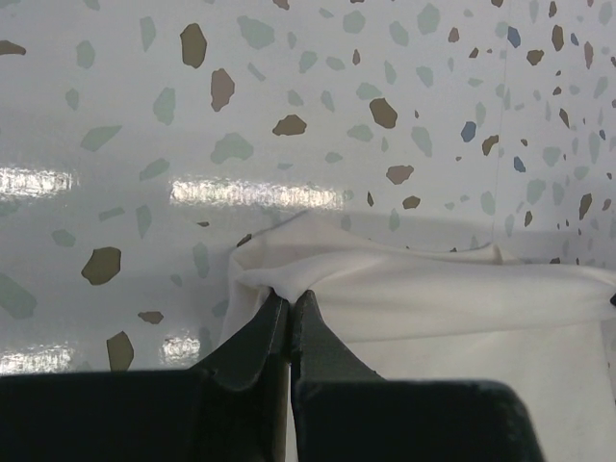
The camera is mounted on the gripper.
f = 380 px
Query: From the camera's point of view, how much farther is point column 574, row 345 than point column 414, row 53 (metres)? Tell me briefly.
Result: Roughly 0.058 metres farther from the camera.
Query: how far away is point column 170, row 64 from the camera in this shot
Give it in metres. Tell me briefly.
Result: 0.176 metres or so.
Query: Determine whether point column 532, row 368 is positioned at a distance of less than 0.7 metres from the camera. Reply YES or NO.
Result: YES
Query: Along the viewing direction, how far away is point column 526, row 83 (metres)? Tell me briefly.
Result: Its depth is about 0.276 metres.
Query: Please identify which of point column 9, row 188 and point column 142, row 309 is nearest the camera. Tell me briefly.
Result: Point column 9, row 188 sits closer.
